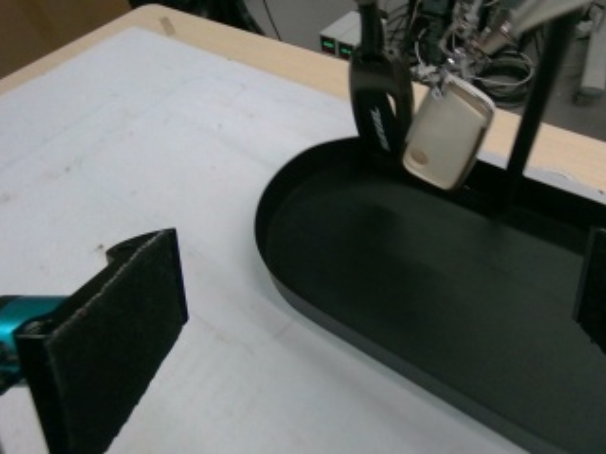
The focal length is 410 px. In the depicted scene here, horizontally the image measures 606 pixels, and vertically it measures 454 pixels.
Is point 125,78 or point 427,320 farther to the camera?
point 125,78

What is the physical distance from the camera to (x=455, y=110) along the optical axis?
20.5 cm

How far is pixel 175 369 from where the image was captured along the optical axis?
25.6 centimetres

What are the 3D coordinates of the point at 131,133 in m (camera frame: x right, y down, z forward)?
(-0.167, -0.092, 0.416)

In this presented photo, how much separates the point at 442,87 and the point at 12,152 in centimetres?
42.3

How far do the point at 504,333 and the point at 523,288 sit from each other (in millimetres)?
35

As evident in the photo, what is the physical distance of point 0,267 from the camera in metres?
0.33

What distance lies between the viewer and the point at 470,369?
0.742 feet

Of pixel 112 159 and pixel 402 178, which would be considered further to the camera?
pixel 112 159

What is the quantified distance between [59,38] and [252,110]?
165.2 centimetres

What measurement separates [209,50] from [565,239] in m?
0.47

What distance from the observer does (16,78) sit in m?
0.56

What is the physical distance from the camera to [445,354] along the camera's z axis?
0.23 meters

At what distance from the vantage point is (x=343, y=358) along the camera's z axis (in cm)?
24.4

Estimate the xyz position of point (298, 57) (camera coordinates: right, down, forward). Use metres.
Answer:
(-0.005, -0.205, 0.499)

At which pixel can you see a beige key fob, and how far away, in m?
(447,131), 0.214 m

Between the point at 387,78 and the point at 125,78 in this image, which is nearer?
the point at 387,78

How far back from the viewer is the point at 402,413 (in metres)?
0.22
